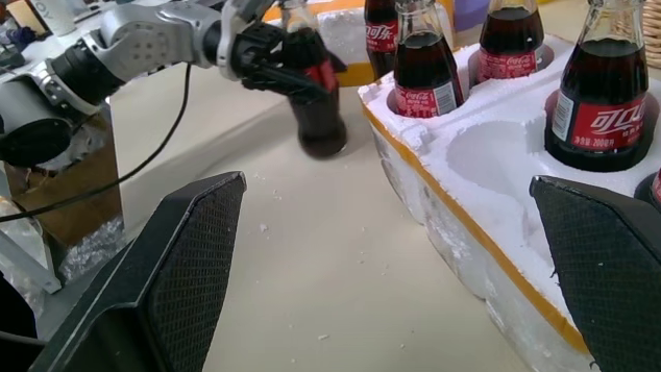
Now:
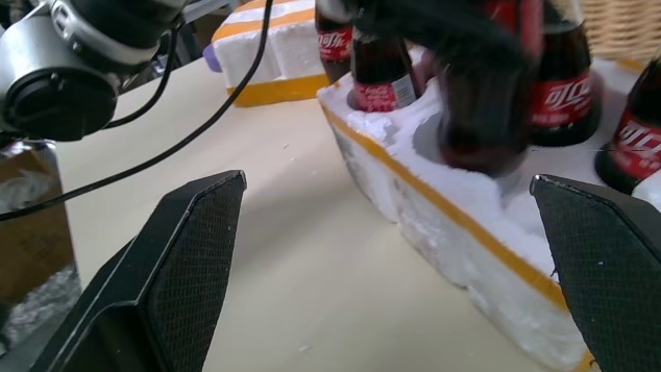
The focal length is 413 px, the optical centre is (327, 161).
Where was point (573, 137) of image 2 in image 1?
[619, 162]
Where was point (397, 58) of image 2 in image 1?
[441, 63]
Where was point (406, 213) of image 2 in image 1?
[433, 220]
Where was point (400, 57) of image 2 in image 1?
[444, 62]
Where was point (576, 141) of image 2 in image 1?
[622, 167]
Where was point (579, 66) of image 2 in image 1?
[631, 92]
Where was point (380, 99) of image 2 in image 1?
[419, 104]
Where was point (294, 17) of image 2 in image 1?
[344, 3]
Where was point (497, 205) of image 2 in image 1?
[522, 232]
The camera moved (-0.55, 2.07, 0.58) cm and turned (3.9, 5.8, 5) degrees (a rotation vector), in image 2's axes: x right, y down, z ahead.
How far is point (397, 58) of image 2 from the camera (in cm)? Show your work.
In image 1: (441, 63)
Lens distortion: small
Without the rotation = (441, 63) rotated by (-3.9, -5.8, -5) degrees = (388, 87)
Disparity in y = 87 - 58 = 29 px
Pixels from centre = 87 - 161 = -74 px
Depth = (focal length * move down - pixels from centre * move ahead) / disparity = (413 * 2.07 - (-74) * 0.58) / 29 = (854.91 - (-42.92)) / 29 = 897.83 / 29 = 31.0 cm
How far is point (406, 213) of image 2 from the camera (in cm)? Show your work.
In image 1: (433, 220)
Lens distortion: small
Without the rotation = (433, 220) rotated by (-3.9, -5.8, -5) degrees = (396, 240)
Disparity in y = 240 - 213 = 27 px
Pixels from centre = 240 - 161 = 79 px
Depth = (focal length * move down - pixels from centre * move ahead) / disparity = (413 * 2.07 - 79 * 0.58) / 27 = (854.91 - 45.82) / 27 = 809.09 / 27 = 30.0 cm
